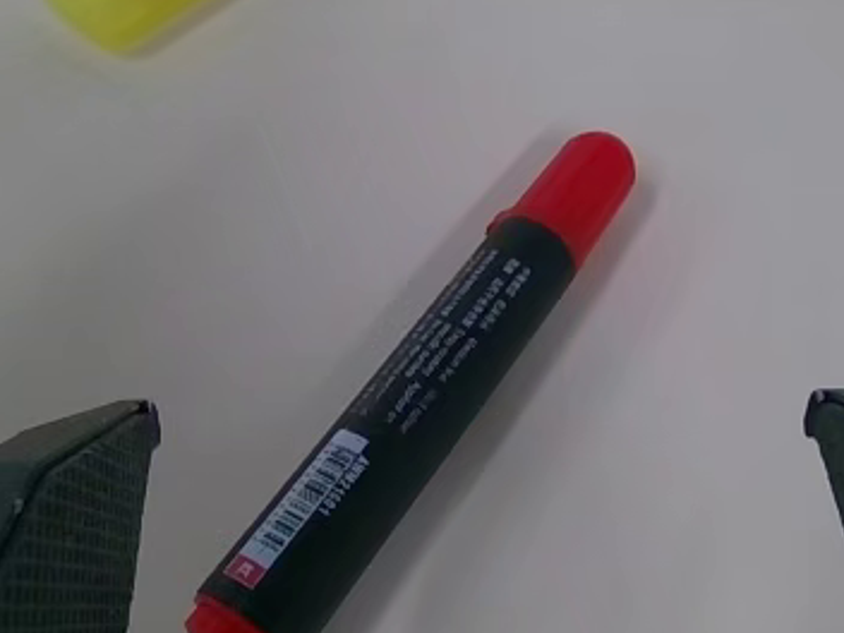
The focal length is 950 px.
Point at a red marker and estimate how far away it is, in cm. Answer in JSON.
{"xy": [276, 591], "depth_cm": 14.1}
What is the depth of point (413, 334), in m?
0.169
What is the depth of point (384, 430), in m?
0.156
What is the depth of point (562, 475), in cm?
15.8
